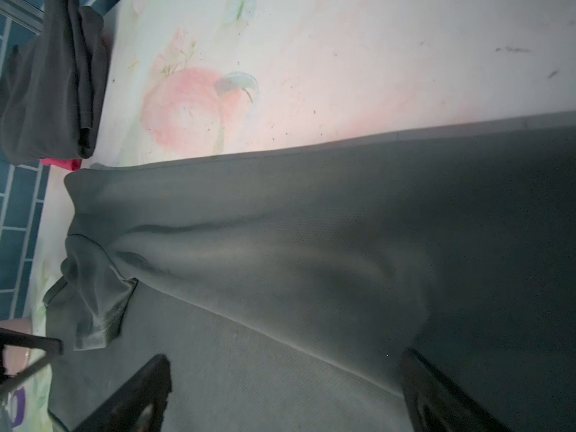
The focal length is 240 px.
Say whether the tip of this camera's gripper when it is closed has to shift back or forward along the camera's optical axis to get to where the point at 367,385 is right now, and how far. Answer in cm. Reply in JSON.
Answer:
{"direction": "forward", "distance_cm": 1.8}

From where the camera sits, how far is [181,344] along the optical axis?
0.608ft

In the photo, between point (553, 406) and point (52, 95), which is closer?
point (553, 406)

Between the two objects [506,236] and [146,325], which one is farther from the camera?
[146,325]

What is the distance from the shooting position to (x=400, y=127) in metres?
0.121

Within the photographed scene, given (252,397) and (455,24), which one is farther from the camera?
(252,397)

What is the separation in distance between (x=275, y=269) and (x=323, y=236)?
0.036 m

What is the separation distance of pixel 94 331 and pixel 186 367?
0.470 feet

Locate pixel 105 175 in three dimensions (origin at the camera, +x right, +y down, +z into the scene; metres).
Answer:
(-0.224, -0.046, 0.293)

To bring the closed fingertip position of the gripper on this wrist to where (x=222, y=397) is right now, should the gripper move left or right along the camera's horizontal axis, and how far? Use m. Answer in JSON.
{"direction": "left", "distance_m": 0.040}

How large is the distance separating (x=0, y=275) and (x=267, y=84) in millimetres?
695

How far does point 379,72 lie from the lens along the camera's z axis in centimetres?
13.2

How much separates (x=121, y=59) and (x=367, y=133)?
0.379m

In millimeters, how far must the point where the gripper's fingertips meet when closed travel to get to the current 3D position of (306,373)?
45

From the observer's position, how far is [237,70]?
0.644 feet

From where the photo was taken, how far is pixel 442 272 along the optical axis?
0.334 ft

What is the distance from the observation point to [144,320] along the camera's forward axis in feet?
0.723

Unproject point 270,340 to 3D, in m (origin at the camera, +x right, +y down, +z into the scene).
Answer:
(-0.010, 0.069, 0.142)

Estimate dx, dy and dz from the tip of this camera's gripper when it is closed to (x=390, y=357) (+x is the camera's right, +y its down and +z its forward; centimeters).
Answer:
(4.9, 0.5, 1.4)

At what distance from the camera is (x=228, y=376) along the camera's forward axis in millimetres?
155

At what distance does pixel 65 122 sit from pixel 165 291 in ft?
1.017

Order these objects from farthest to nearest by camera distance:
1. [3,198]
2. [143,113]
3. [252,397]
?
[3,198]
[143,113]
[252,397]

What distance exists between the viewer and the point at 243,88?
0.620ft

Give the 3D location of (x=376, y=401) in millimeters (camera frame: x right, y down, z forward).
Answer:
(39, 78, 108)

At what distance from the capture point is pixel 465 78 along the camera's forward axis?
110mm

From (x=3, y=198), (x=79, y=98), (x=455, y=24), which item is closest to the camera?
(x=455, y=24)

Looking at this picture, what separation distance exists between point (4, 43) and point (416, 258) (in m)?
0.778
